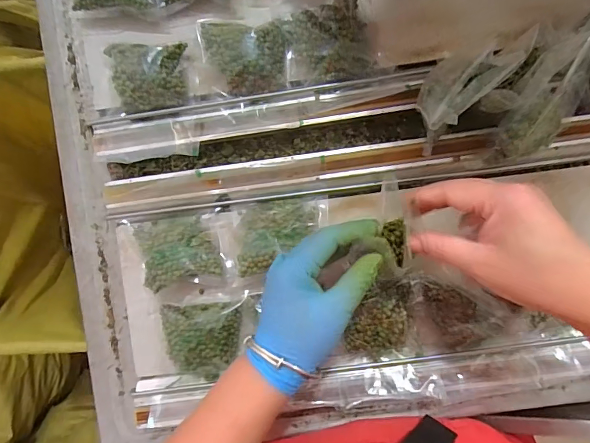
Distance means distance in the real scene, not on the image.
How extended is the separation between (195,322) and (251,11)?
0.324m

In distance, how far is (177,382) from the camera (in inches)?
16.73

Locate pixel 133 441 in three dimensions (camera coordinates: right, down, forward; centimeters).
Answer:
(-18.2, 24.8, 45.4)

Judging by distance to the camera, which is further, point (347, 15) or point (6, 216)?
point (6, 216)

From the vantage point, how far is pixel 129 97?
40.2 cm

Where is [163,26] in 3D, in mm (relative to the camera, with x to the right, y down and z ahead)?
(-138, -205, 423)

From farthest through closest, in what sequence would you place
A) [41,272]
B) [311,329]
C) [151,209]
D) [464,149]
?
[41,272] → [151,209] → [464,149] → [311,329]

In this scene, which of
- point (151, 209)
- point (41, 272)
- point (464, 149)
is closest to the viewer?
point (464, 149)

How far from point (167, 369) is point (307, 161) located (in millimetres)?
264

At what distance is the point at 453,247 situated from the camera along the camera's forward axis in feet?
0.953

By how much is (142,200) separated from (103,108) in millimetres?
109

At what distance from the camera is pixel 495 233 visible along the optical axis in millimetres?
268

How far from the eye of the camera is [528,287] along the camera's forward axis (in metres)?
0.258

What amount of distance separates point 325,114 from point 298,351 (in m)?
0.225

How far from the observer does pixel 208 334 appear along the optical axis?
1.326 ft

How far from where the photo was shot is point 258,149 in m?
0.440

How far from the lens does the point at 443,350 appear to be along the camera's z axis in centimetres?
41.0

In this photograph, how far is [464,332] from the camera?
1.315 feet

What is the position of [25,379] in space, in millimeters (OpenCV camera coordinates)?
(-631, 369, 944)

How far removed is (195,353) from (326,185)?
0.711ft

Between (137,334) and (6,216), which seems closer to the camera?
(137,334)

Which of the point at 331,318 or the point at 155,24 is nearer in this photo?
the point at 331,318

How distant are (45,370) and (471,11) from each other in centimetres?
116.7
